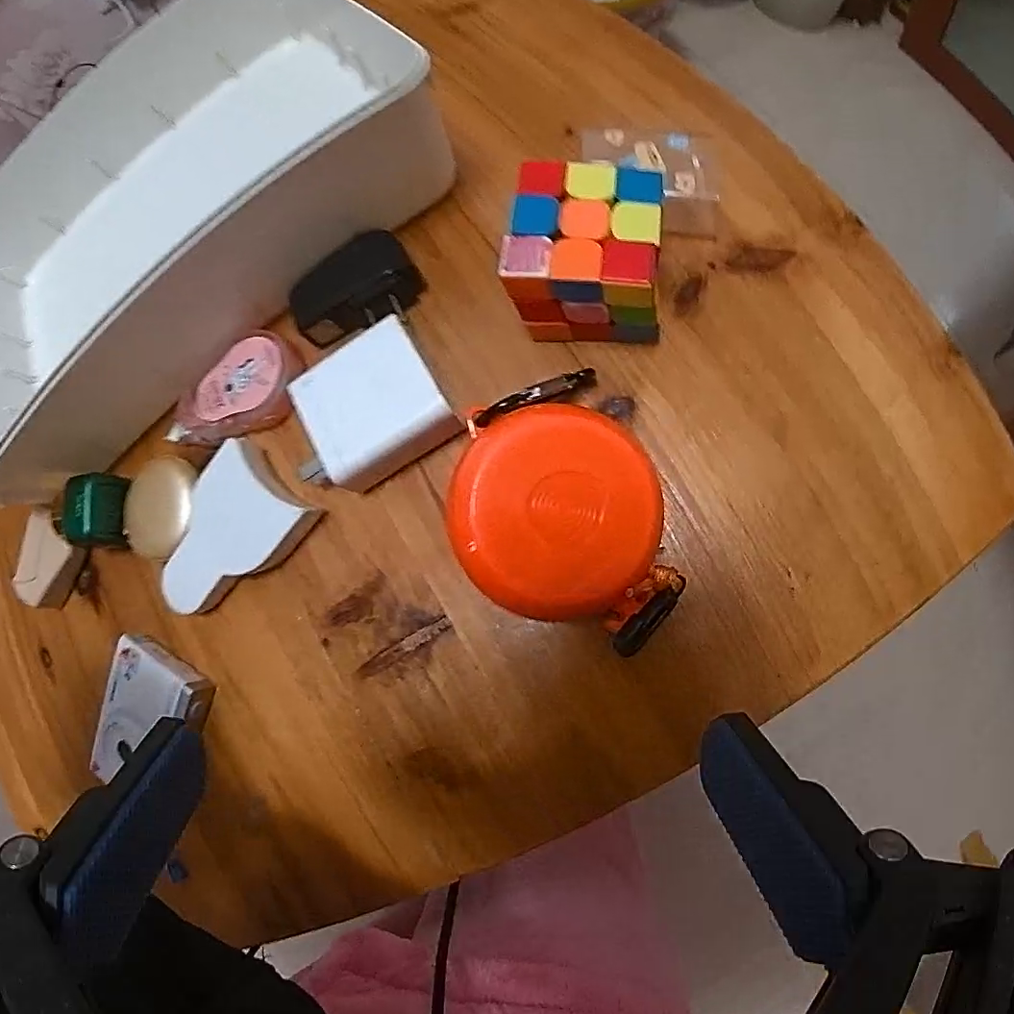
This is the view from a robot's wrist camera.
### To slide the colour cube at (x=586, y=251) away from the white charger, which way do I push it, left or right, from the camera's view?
right

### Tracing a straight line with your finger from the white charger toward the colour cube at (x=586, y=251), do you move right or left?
right

